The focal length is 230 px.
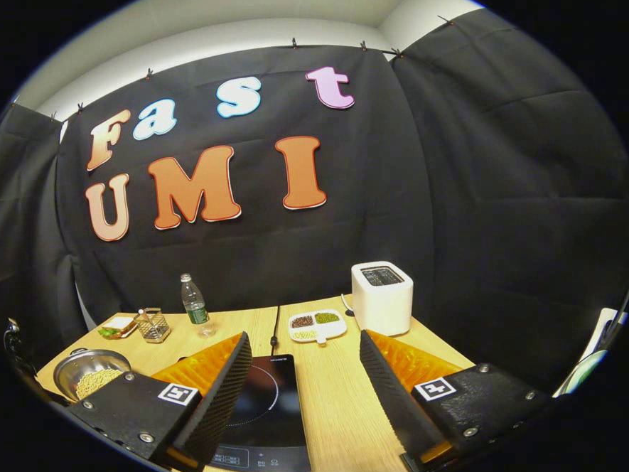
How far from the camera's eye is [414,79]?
79.8 cm

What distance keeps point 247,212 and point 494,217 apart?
905mm

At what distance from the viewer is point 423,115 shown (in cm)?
84.1

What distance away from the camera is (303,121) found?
817 mm

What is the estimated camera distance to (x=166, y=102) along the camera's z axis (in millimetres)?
690

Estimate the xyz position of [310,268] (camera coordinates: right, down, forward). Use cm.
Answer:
(-1.6, 14.2, 87.3)

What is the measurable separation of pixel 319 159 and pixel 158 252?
2.556 feet

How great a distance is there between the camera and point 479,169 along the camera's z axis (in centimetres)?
64.4

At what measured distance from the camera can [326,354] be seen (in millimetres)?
467

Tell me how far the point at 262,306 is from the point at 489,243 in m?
0.915

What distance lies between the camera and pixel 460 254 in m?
0.778

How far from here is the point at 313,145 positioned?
0.831 metres

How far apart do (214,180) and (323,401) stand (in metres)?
0.844

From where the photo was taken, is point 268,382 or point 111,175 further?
point 111,175

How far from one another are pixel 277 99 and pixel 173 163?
52.5 centimetres

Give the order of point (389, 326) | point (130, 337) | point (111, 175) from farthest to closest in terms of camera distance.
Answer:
point (111, 175) → point (130, 337) → point (389, 326)

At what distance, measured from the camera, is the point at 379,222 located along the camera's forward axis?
35.15 inches

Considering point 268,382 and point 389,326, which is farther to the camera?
point 389,326

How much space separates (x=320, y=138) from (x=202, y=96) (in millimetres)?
581

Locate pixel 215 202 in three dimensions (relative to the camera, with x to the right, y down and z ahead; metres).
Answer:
(-0.368, -0.144, 0.787)

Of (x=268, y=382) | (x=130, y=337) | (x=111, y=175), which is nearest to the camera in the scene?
(x=268, y=382)

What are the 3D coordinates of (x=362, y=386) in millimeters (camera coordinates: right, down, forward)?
(96, 322, 337)

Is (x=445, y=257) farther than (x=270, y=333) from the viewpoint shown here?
Yes
